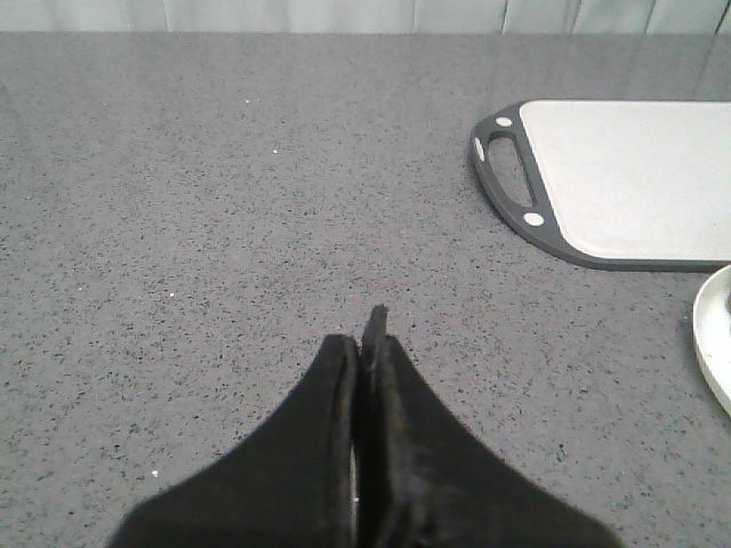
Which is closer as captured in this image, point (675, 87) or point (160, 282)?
point (160, 282)

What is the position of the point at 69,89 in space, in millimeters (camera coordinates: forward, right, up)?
(618, -325, 174)

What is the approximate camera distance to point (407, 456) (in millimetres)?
74

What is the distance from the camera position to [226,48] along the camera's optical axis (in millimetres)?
699

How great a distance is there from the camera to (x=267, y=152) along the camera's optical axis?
1.736 feet

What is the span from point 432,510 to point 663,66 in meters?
0.739

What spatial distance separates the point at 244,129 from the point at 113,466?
0.349 m

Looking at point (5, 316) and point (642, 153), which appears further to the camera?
point (642, 153)

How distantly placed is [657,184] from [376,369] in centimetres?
45.8

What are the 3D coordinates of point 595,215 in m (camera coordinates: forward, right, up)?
(0.451, 0.184, 0.027)

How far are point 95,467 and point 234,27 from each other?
0.589m

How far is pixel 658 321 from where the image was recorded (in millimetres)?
377

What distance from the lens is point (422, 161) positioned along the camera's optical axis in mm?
519

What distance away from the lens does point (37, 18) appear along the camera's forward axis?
2.362 feet

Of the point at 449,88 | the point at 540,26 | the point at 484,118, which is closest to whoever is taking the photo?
the point at 484,118

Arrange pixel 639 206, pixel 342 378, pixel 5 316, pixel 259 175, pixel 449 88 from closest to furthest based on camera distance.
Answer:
1. pixel 342 378
2. pixel 5 316
3. pixel 639 206
4. pixel 259 175
5. pixel 449 88

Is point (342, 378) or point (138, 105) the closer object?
point (342, 378)

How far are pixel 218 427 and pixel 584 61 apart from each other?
59.5 centimetres

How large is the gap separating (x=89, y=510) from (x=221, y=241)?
20.7cm

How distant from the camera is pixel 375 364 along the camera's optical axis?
10.9cm

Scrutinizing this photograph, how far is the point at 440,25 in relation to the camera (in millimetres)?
729

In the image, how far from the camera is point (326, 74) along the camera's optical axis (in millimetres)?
648

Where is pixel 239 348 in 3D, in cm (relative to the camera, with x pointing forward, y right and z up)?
(35.9, -8.2, -6.4)
